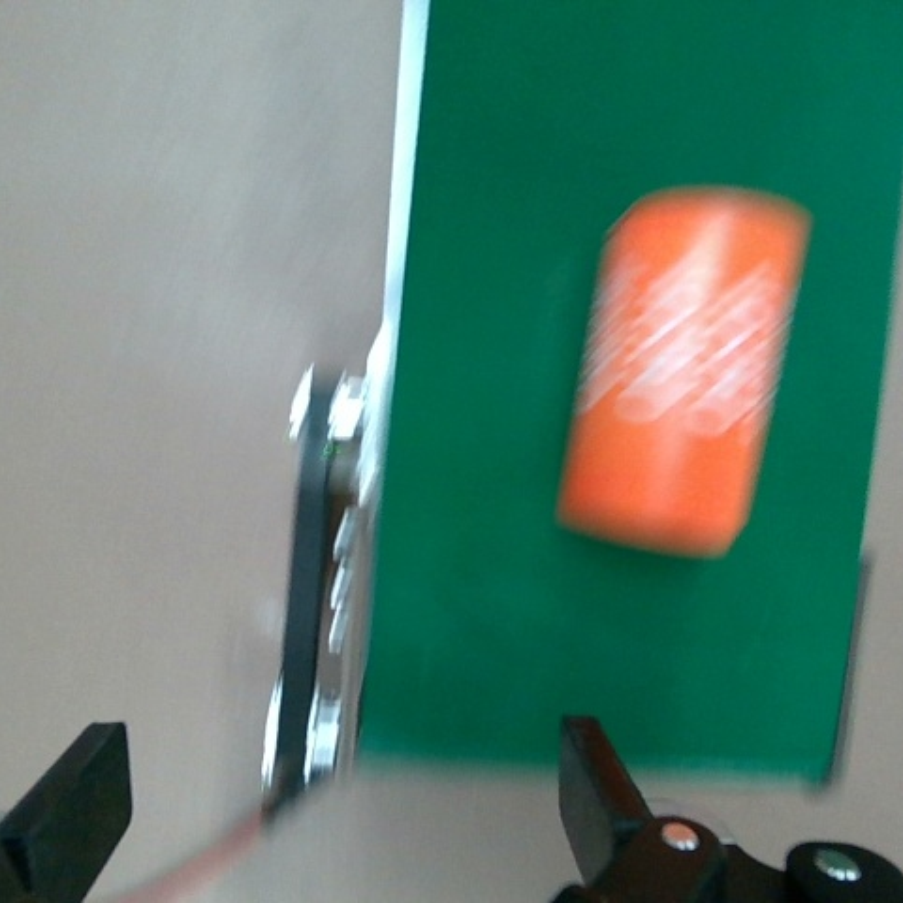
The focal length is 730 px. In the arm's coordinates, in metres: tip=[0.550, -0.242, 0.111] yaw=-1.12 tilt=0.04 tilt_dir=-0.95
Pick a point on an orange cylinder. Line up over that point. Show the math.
Orange cylinder: at (700, 268)
Where the gripper would land: (354, 657)
Gap right in the image ~ 0.091 m
Gap up in the image ~ 0.107 m
Image right, in the arm's axes = (cos(yaw), sin(yaw)) = (cos(-1.12), sin(-1.12)) = (0.436, -0.900)
Image up, in the arm's axes = (-sin(yaw), cos(yaw)) = (0.900, 0.436)
Move = gap right * image right + gap up * image up = 0.091 * (0.436, -0.900) + 0.107 * (0.900, 0.436) = (0.136, -0.035) m
New position = tip + move = (0.550, -0.242) + (0.136, -0.035) = (0.686, -0.277) m
Distance to move = sqrt(0.136**2 + (-0.035)**2) = 0.140 m
Lined up before the move (within 0.02 m)? 0.140 >= 0.02, so no
